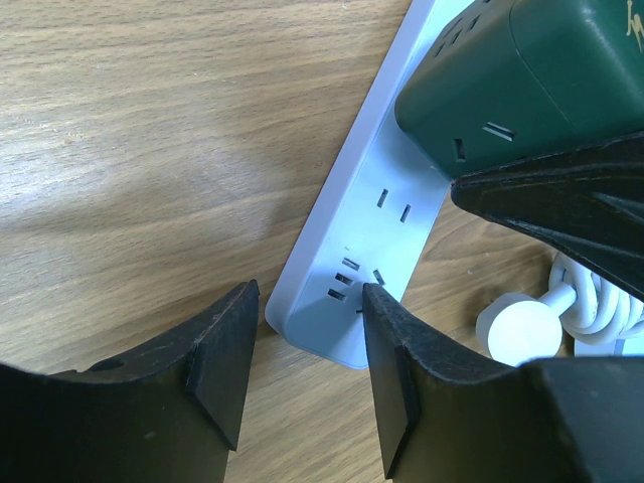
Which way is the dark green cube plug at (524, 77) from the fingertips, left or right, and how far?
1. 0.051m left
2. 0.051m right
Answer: 2
